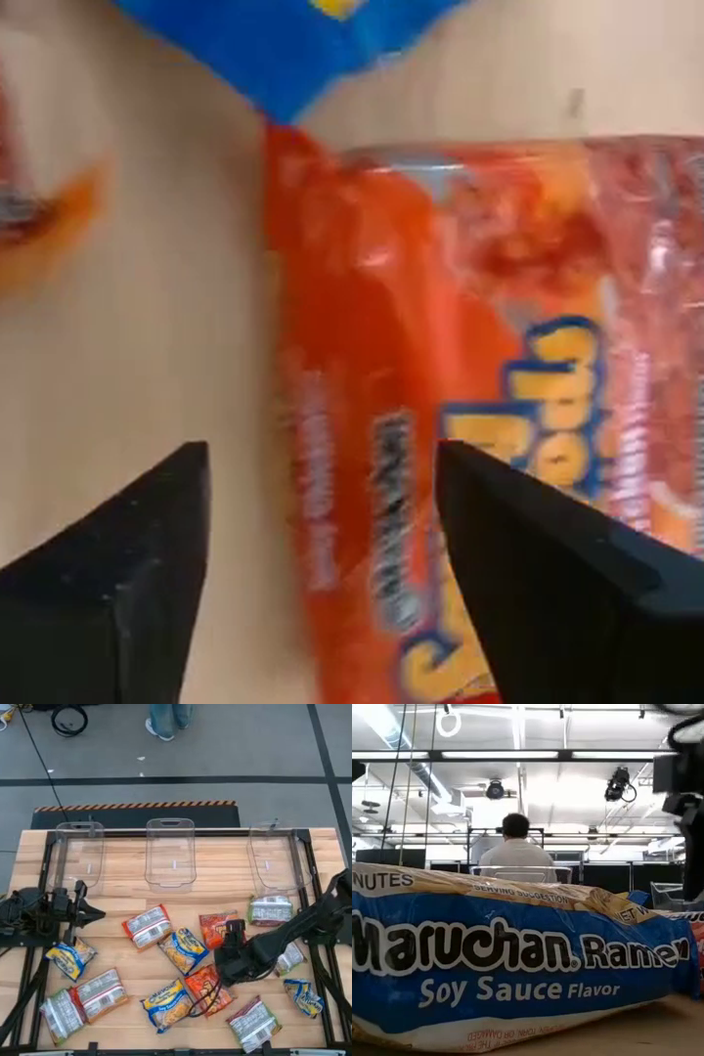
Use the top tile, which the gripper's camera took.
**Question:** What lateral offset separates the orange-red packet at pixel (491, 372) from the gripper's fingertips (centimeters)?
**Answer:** Something like 3.3 centimeters right.

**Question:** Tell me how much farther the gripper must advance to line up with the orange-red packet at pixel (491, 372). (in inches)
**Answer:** Roughly 0.7 inches.

